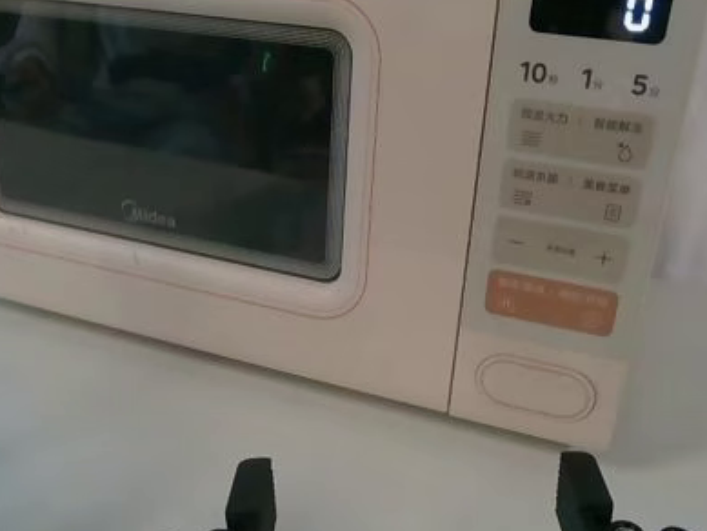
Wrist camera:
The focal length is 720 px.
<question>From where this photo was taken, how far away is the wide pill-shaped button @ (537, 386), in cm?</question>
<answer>Approximately 34.7 centimetres.</answer>
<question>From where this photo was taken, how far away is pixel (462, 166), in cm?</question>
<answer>Approximately 31.9 centimetres.</answer>
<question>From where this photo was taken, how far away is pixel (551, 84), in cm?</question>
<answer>Approximately 29.2 centimetres.</answer>
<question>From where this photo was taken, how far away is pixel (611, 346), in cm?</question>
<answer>Approximately 32.7 centimetres.</answer>
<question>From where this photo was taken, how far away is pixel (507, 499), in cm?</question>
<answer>Approximately 33.6 centimetres.</answer>
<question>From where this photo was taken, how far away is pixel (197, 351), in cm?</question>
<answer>Approximately 43.6 centimetres.</answer>
